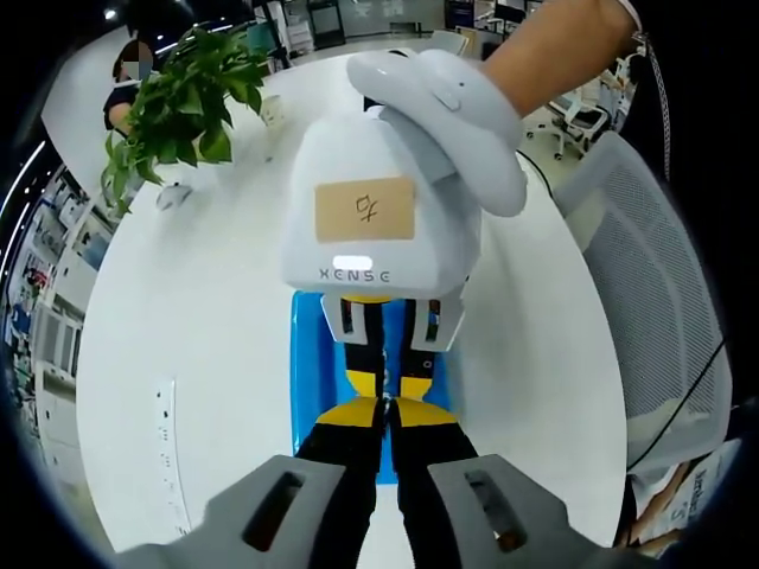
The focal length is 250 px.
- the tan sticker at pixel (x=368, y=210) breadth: 1.5cm
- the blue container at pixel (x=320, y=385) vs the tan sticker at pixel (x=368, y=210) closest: the tan sticker
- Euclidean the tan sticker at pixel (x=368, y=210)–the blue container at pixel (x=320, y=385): 20.4cm
